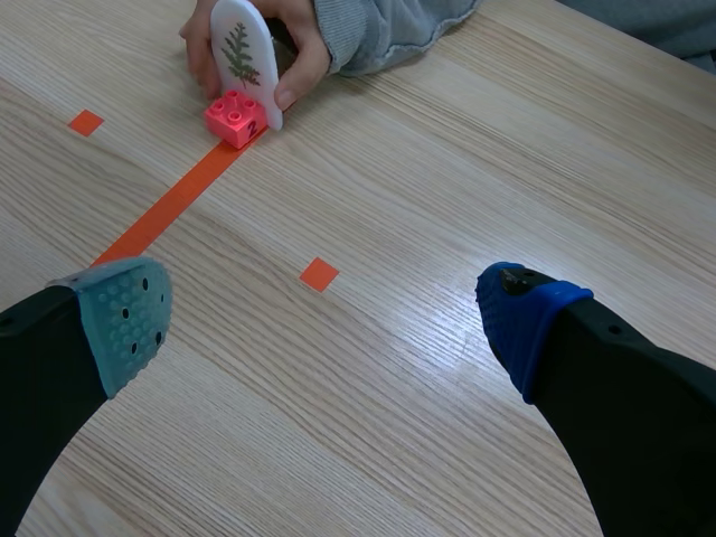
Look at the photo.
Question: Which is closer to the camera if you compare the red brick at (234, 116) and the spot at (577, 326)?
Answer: spot at (577, 326)

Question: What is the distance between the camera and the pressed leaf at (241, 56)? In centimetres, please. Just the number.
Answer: 29.3

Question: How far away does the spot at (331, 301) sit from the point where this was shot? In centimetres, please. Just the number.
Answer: 28.7

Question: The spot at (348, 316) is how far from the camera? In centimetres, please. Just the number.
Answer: 28.4

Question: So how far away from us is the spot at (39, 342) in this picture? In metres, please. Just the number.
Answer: 0.076

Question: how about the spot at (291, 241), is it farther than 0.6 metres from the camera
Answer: No.

